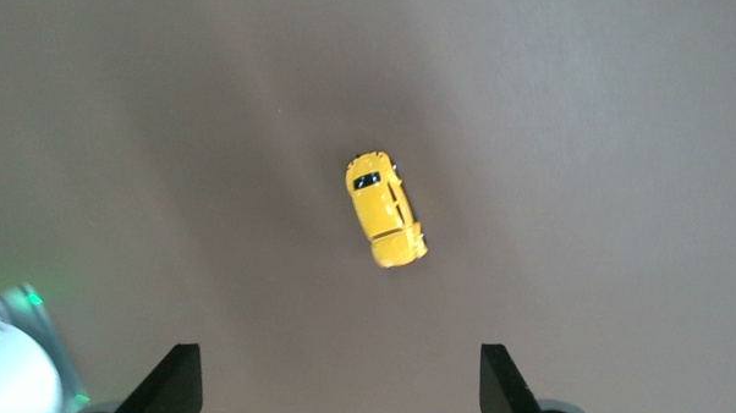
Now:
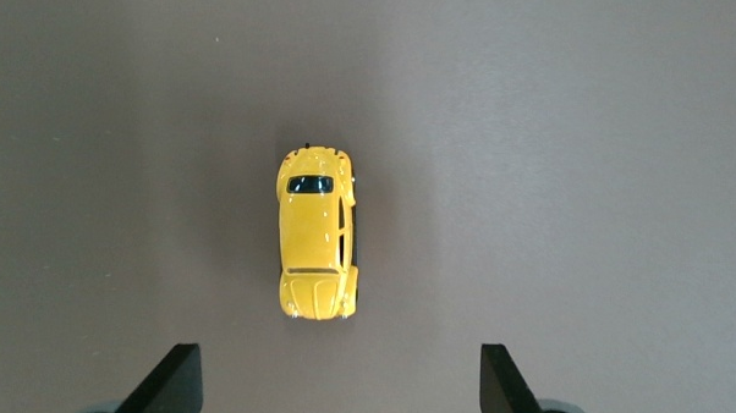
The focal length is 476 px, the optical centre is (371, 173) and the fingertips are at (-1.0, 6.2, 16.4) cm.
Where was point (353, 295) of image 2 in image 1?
[421, 241]
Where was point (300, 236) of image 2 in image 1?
[371, 215]
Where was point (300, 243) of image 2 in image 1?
[372, 219]
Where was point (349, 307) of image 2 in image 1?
[420, 250]
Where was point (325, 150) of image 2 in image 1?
[370, 155]
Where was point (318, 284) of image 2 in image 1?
[394, 241]
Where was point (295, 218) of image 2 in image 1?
[364, 204]
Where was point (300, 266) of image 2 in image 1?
[377, 233]
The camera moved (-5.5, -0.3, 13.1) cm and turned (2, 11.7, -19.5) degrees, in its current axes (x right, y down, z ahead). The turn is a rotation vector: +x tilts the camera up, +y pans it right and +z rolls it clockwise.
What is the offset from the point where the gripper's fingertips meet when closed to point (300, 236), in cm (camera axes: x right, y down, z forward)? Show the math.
Match in image 1: (371, 215)
Lens distortion: small
Corrected for the turn = (371, 215) rotated by (-2, -11.7, 19.5) degrees = (257, 214)
Shift in x = 257 - 300 = -43 px
Pixels from centre = 257 - 371 = -114 px
Depth = (focal length * move right - pixels from centre * move ahead) / shift = (476 * (-5.5) - (-114) * 13.1) / (-43) = (-2618 - (-1493.4)) / (-43) = -1124.6 / (-43) = 26.2 cm
Right of the camera = (x - centre x) * depth / focal length = (300 - 371) * 26.2 / 476 = -3.9 cm
Down from the camera = (y - centre y) * depth / focal length = (236 - 173) * 26.2 / 476 = 3.5 cm
Offset = (right, down, depth) - fingertips = (-3.9, 3.5, 26.2) - (-1.0, 6.2, 16.4) = (-2.9, -2.7, 9.8) cm
Between the fingers? no
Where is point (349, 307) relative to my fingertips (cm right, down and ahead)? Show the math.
Match in image 1: (420, 250)
Lens distortion: small
Corrected for the turn = (420, 250) rotated by (-2, -11.7, 19.5) degrees = (293, 263)
Shift in x = 293 - 349 = -56 px
Pixels from centre = 293 - 371 = -78 px
Depth = (focal length * move right - pixels from centre * move ahead) / shift = (476 * (-5.5) - (-78) * 13.1) / (-56) = (-2618 - (-1021.8)) / (-56) = -1596.2 / (-56) = 28.5 cm
Right of the camera = (x - centre x) * depth / focal length = (349 - 371) * 28.5 / 476 = -1.3 cm
Down from the camera = (y - centre y) * depth / focal length = (307 - 173) * 28.5 / 476 = 8.0 cm
Offset = (right, down, depth) - fingertips = (-1.3, 8.0, 28.5) - (-1.0, 6.2, 16.4) = (-0.3, 1.8, 12.1) cm
Between the fingers? no
